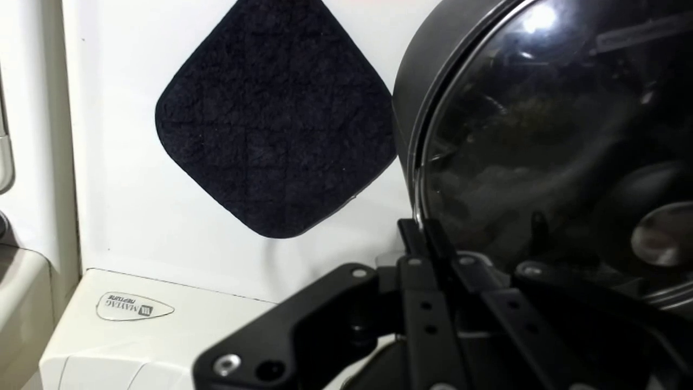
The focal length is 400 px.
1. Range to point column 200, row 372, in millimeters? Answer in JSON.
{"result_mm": 81}
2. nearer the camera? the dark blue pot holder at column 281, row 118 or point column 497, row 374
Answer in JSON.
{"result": "point column 497, row 374"}
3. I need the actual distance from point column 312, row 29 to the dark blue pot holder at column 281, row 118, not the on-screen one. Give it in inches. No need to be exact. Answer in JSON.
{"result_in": 3}
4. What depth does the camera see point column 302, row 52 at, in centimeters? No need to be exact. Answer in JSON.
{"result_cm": 27}
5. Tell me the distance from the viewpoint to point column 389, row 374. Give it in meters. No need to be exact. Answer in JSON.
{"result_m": 0.08}
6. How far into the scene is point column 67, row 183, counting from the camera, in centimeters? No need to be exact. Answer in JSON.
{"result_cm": 34}
